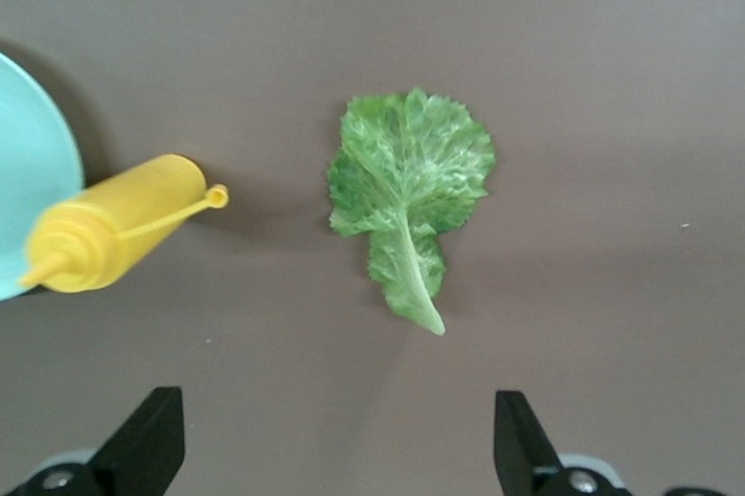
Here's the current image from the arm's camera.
Which way is the mint green plate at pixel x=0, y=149 from the hand, and how far along each of the hand's axes? Use a full sentence.
I can touch the mint green plate with my fingertips by moving 262 mm to the left, 73 mm up and 242 mm forward.
Find the offset of the yellow squeeze bottle from the fingertip point, expressed in the gripper frame. Use a full sentence.
Reaching the yellow squeeze bottle means the fingers travel 128 mm to the left, 32 mm up and 105 mm forward.
Is the gripper going to be short of the green lettuce leaf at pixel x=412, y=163 even after moving 340 mm in the direction it points? Return a boolean.
False
Tell me the up/down offset of the green lettuce leaf relative to the end effector's line of sight in the wrist image. Use a full sentence.
The up/down offset of the green lettuce leaf from the tool axis, in the tool frame, is 63 mm up.
left/right distance from the fingertips to the green lettuce leaf
Use a full sentence.
For the fingers to line up with the green lettuce leaf, the hand should shift 36 mm to the right.
